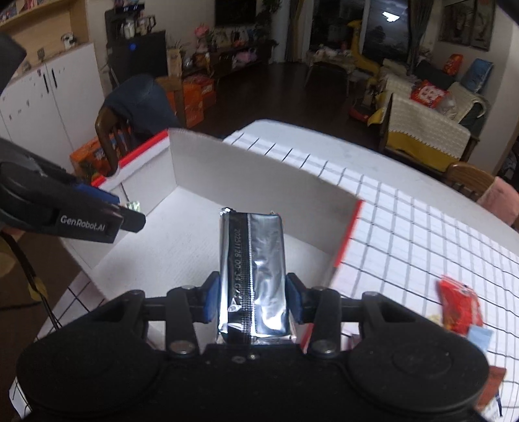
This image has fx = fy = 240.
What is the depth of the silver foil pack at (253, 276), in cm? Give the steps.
Real size ≈ 3.5 cm
Edge pixels: (220, 275), (285, 277)
Size in pixels = √((285 - 220)² + (277 - 275)²) = 65 px
Depth = focal length × real size / size in pixels = 240 × 3.5 / 65 = 12.9 cm
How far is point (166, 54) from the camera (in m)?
1.703
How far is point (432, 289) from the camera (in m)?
0.278
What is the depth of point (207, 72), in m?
2.358
